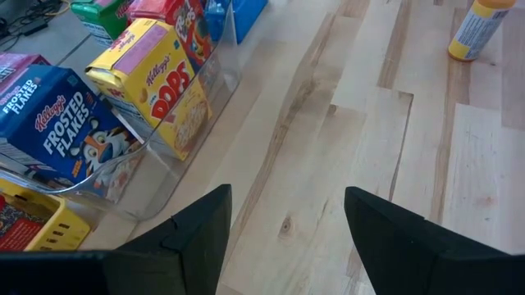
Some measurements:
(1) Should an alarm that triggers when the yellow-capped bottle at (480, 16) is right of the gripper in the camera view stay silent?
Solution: no
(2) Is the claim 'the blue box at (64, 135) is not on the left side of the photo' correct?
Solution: no
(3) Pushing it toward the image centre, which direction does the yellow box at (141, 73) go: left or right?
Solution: right
